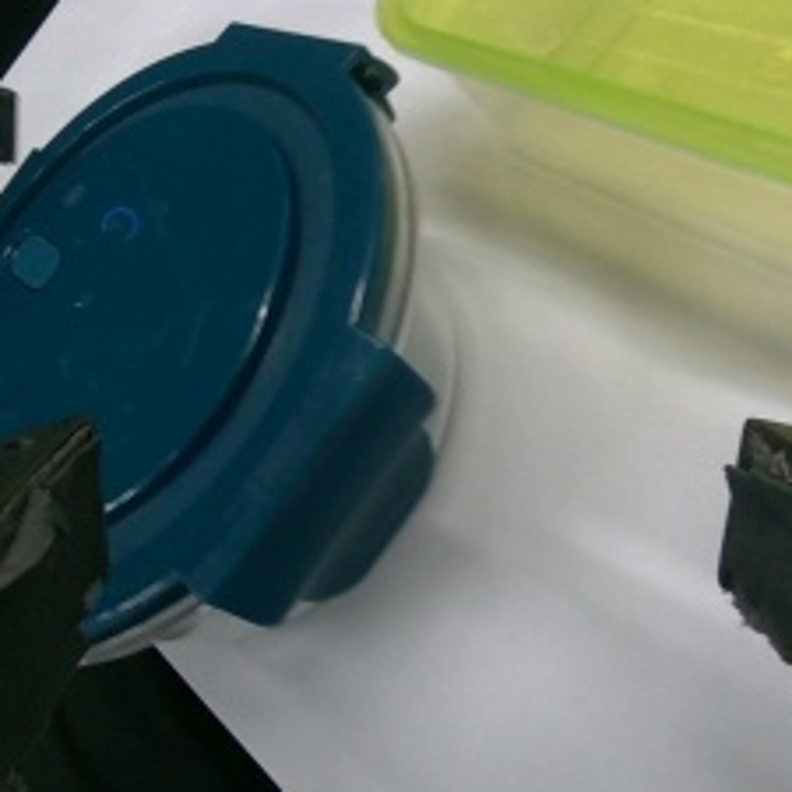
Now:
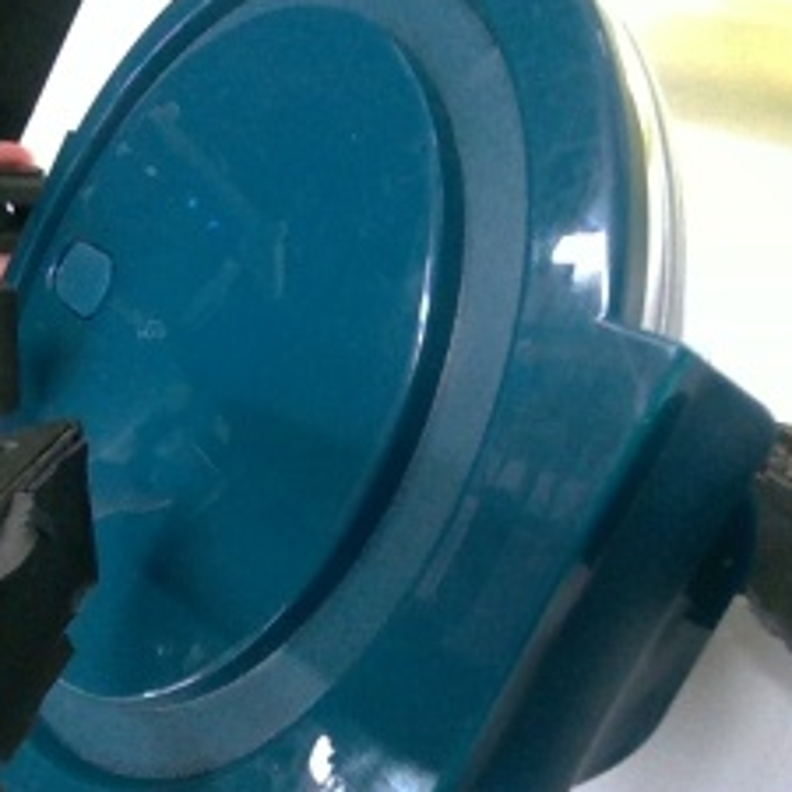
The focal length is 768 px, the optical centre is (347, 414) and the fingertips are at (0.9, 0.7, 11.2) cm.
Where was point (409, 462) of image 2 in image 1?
[238, 402]
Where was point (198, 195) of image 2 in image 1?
[131, 217]
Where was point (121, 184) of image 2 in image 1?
[73, 197]
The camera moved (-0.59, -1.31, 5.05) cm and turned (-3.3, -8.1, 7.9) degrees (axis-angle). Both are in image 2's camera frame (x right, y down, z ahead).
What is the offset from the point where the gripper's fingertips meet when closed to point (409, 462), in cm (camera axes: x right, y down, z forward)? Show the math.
Match in image 1: (238, 402)
Lens distortion: small
Without the rotation = (238, 402) rotated by (3.3, 8.1, -7.9) degrees = (343, 366)
Disparity in y = 366 − 462 = -96 px
Pixels from centre = 366 − 414 = -48 px
Depth = (focal length × move down − pixels from centre × move ahead) / disparity = (768 × (-1.31) − (-48) × 5.05) / (-96) = (-1006.08 − (-242.4)) / (-96) = -763.68 / (-96) = 8.0 cm
Right of the camera = (x − centre x) × depth / focal length = (409 − 347) × 8.0 / 768 = 0.6 cm
Down from the camera = (y − centre y) × depth / focal length = (462 − 414) × 8.0 / 768 = 0.5 cm
Offset = (right, down, depth) − fingertips = (0.6, 0.5, 8.0) − (0.9, 0.7, 11.2) = (-0.3, -0.2, -3.2) cm
If I closed now, would that point be between the fingertips? maybe
